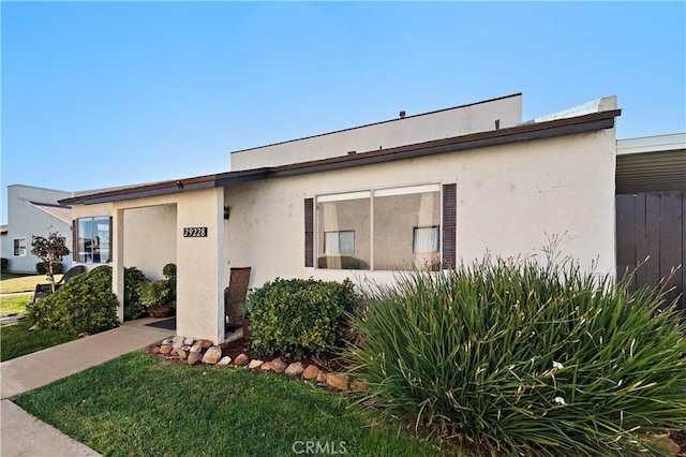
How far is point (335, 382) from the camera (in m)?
4.250
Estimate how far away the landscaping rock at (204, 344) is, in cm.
598.8
